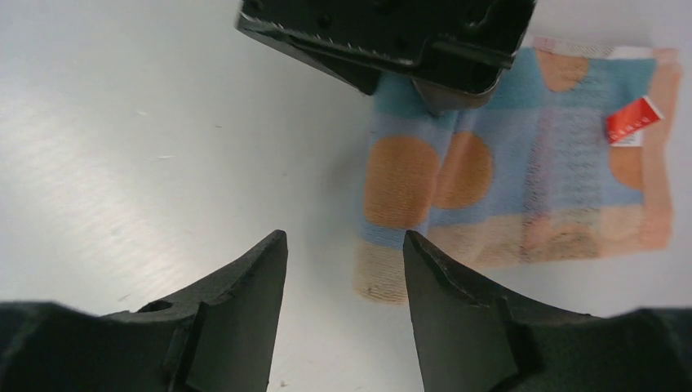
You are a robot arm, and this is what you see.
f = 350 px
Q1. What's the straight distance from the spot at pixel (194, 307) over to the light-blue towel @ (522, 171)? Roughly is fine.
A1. 18 cm.

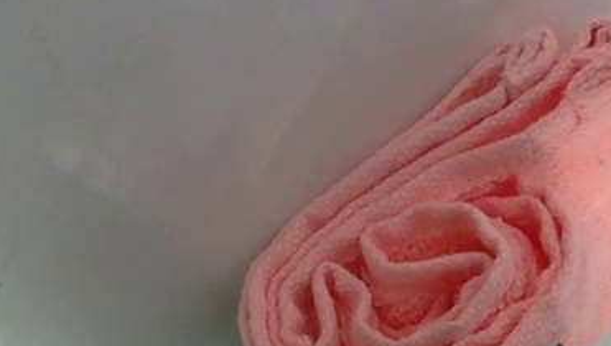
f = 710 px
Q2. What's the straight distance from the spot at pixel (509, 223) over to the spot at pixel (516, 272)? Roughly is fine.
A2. 1 cm.

